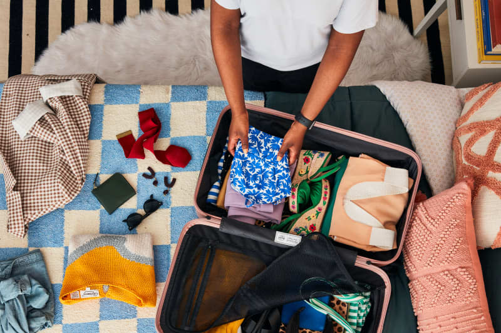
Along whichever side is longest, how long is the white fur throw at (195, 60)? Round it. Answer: 5 feet
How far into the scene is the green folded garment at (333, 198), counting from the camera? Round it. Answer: 4 feet
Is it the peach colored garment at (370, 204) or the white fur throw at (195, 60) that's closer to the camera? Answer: the peach colored garment
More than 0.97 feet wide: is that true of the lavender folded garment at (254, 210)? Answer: no
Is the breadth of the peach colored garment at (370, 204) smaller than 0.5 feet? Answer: no
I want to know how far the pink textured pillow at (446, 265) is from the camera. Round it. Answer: 4 feet
